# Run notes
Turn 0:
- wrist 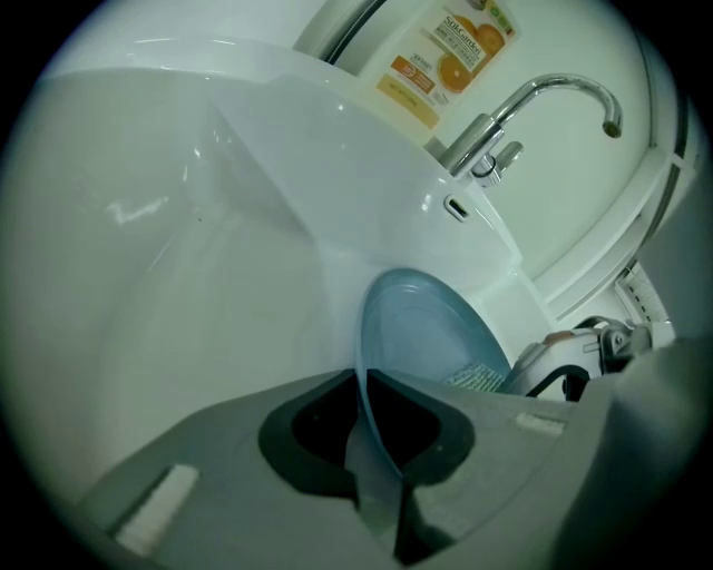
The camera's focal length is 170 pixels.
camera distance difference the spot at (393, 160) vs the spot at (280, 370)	3.1 cm
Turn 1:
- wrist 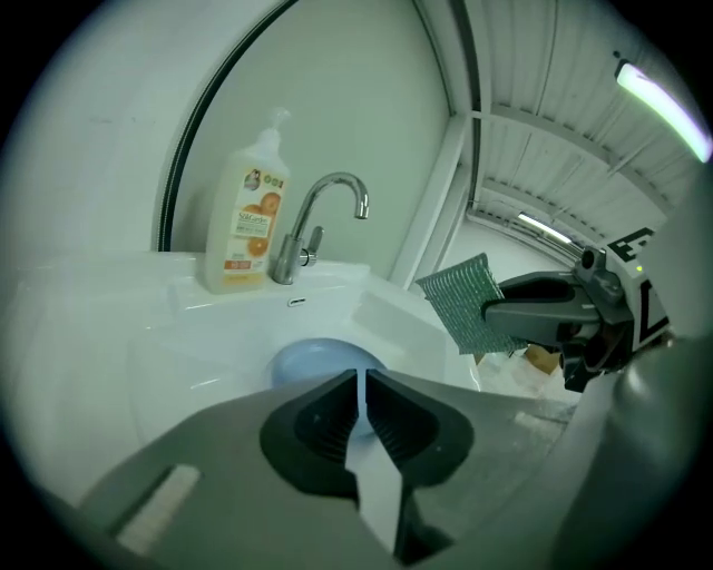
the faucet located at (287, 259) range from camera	33.9 cm
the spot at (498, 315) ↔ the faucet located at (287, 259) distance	35.7 cm
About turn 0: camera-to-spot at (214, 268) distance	9.3 cm
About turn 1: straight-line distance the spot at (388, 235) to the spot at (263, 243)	101.5 cm
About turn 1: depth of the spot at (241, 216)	19.5 cm
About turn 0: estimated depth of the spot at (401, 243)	19.4 cm
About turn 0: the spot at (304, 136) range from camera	10.3 cm
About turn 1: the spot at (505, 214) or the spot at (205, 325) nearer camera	the spot at (205, 325)
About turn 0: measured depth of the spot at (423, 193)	16.0 cm
